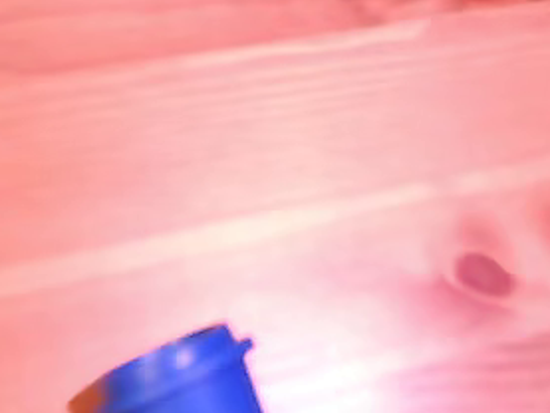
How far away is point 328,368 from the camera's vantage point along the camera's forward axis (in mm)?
213

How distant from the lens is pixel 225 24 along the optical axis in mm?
244

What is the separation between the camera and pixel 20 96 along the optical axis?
0.224m

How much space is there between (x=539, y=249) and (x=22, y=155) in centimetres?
13.4

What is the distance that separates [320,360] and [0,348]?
7.4 cm

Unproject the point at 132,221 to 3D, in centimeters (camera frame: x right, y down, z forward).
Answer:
(-3.5, 0.4, 21.8)

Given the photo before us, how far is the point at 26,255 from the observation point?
20.9 cm

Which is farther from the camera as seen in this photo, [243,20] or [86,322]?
[243,20]

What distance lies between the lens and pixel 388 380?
0.706ft

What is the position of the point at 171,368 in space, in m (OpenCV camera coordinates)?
(-0.020, 0.031, 0.170)

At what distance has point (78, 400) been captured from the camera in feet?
0.652

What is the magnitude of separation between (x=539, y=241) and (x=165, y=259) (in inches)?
3.90

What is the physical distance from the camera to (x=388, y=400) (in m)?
0.213

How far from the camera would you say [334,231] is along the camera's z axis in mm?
228

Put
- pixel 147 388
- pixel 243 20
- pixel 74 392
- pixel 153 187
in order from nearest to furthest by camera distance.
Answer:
pixel 147 388 → pixel 74 392 → pixel 153 187 → pixel 243 20

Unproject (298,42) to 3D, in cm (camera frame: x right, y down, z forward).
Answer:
(0.6, -4.3, 24.7)

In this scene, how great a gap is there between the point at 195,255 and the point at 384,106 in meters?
0.068

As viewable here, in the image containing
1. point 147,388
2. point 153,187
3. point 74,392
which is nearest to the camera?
point 147,388

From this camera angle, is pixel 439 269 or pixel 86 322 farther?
pixel 439 269

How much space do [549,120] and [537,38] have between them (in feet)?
0.084

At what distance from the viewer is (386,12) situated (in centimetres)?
25.6

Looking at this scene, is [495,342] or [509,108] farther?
[509,108]

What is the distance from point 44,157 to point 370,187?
0.082 m
